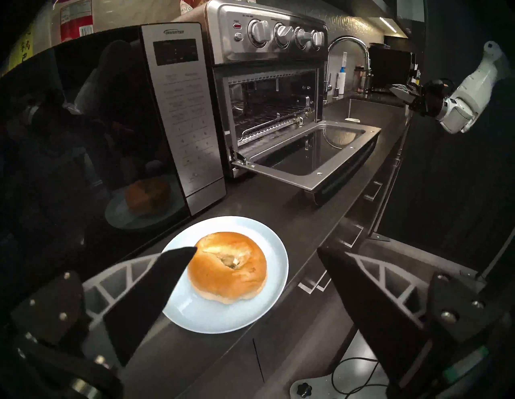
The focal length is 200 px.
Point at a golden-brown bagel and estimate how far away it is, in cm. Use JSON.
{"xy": [242, 269], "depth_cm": 23.1}
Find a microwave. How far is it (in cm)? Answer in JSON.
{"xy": [109, 153], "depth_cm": 21.6}
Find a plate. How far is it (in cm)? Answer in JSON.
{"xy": [199, 315], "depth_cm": 21.8}
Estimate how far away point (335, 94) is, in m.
1.299
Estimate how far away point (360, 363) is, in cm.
69.9
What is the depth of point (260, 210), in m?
0.372
